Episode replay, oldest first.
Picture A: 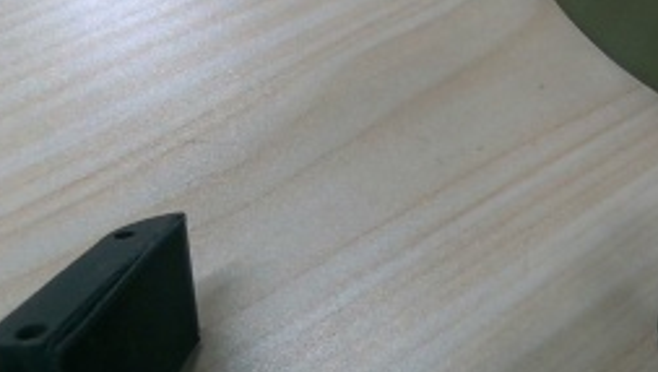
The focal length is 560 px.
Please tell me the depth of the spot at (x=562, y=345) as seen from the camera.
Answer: 3.8 inches
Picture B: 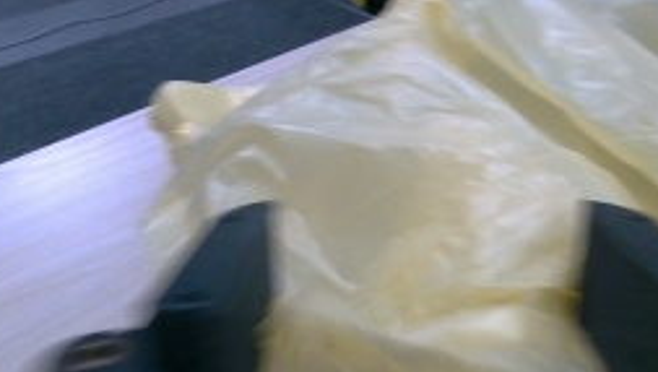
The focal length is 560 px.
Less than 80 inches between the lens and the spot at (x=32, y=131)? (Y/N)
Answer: Y
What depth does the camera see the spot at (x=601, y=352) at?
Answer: 3.3 inches
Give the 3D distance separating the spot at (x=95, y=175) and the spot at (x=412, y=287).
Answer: 13.1 inches
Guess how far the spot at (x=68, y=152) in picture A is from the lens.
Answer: 4.9 inches
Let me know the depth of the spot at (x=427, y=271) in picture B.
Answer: 3.8 inches
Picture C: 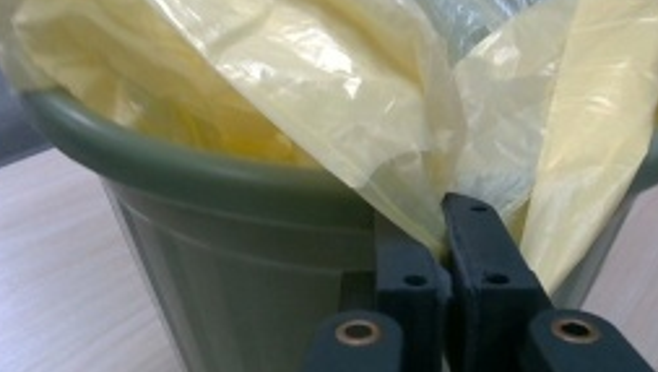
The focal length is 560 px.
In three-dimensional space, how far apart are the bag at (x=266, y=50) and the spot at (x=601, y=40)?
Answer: 4.8 inches
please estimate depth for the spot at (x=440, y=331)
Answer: 3.1 inches
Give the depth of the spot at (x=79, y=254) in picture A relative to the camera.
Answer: 4.4 inches
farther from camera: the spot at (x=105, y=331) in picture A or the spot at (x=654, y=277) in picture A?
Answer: the spot at (x=654, y=277) in picture A
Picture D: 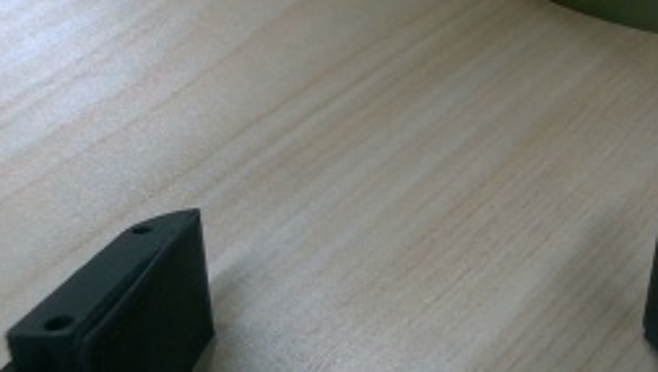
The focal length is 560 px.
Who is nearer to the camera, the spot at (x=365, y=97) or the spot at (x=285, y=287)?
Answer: the spot at (x=285, y=287)
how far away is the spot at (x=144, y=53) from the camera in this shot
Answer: 5.5 inches
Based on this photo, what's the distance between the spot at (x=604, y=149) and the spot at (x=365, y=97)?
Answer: 2.1 inches
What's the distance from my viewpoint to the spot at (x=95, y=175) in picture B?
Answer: 15.1 inches
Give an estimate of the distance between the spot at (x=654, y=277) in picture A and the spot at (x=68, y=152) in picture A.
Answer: 4.7 inches
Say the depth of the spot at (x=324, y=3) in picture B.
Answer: 66.7 inches
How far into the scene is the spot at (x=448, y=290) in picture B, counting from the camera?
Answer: 3.7 inches
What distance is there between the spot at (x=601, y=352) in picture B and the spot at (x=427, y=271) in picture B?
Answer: 1.2 inches
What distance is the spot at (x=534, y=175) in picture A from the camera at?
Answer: 4.5 inches
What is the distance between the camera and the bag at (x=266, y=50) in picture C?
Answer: 5.2 inches
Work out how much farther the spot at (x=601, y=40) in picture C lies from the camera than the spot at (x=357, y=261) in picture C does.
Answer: 2.3 inches
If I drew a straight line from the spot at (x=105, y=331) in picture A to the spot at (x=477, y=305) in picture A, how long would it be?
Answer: 2.5 inches
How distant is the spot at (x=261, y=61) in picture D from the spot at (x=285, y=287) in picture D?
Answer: 2.2 inches
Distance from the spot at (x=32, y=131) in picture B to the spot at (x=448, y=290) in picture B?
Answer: 54.3 inches
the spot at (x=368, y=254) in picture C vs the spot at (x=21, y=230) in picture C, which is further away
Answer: the spot at (x=21, y=230) in picture C
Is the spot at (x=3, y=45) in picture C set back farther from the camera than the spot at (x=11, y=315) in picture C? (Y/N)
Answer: N
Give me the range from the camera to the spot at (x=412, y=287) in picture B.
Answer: 3.8 inches
